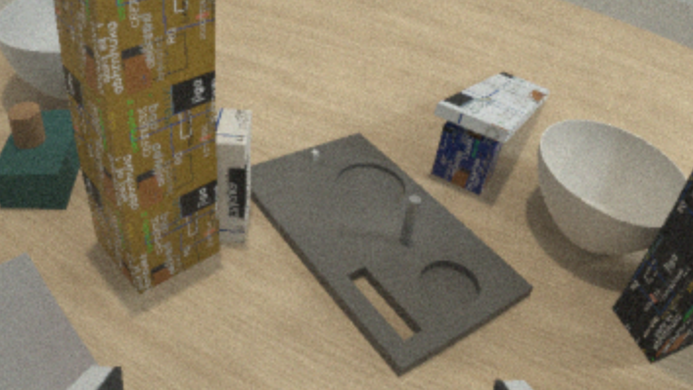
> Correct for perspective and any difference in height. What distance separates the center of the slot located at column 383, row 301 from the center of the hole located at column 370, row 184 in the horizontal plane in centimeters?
approx. 10.5cm
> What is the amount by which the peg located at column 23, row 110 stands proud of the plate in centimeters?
approx. 2.4cm
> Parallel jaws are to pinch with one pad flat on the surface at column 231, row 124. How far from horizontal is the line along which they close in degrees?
approx. 90 degrees
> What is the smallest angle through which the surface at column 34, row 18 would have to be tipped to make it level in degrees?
approx. 70 degrees
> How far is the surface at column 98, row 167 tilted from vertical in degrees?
approx. 0 degrees
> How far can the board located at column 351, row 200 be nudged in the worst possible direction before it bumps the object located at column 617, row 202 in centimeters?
approx. 4.9cm
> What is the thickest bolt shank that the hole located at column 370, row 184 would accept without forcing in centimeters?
approx. 4.9cm
